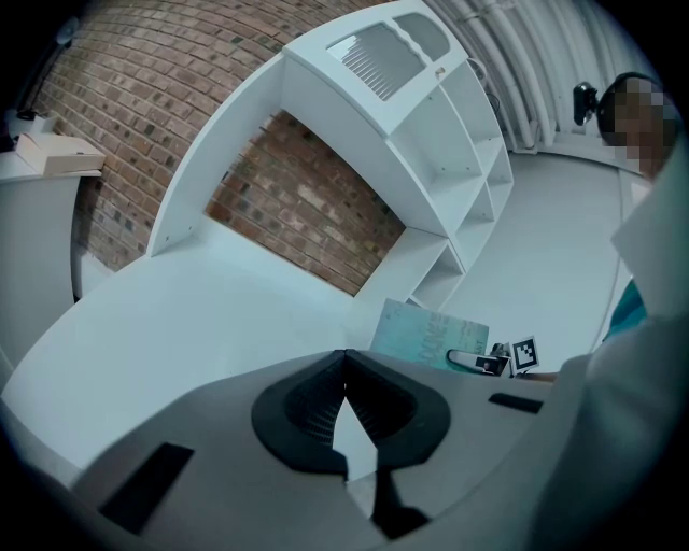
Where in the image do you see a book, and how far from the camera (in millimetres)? (430, 337), 310 mm
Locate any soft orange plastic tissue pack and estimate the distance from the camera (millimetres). I don't see the soft orange plastic tissue pack anywhere in the frame.
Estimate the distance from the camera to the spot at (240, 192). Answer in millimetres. 482 mm
